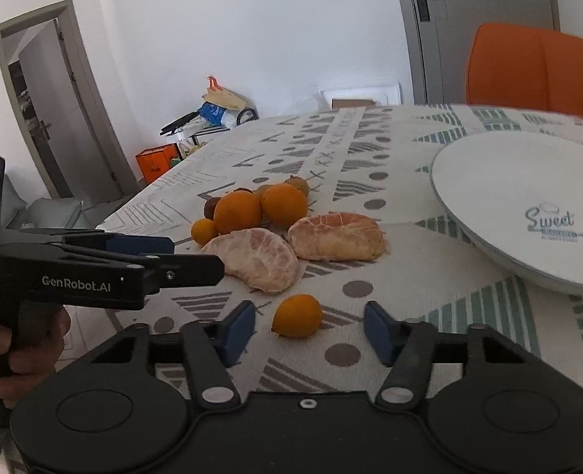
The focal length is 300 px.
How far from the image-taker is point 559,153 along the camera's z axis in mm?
195

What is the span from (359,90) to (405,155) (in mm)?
1461

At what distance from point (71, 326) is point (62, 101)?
3.021 meters

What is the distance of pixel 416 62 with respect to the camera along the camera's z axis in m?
1.320

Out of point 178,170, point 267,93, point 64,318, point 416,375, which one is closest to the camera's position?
point 416,375

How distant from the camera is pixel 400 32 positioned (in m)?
1.258

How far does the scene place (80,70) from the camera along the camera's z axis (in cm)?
186.8

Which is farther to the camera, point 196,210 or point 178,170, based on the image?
point 178,170

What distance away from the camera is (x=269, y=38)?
1.536 meters

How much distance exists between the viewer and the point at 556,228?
0.534ft

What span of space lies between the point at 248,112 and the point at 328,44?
0.667m

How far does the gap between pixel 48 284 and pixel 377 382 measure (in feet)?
0.514

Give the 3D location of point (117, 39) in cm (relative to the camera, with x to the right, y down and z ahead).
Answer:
(-147.0, -162.1, 182.7)

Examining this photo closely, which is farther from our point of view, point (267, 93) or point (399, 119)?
point (267, 93)

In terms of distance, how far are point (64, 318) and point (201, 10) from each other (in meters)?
2.099

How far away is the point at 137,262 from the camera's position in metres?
0.134

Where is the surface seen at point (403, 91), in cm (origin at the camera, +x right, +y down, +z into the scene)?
(60.5, -80.2, 145.8)

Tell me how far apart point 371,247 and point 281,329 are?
83 mm

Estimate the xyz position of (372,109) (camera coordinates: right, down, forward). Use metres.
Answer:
(0.133, -0.214, 0.469)

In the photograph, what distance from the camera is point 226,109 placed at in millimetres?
1766

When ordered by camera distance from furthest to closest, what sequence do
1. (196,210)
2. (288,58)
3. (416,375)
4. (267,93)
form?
(267,93)
(288,58)
(196,210)
(416,375)

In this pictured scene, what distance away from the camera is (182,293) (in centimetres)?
22.1
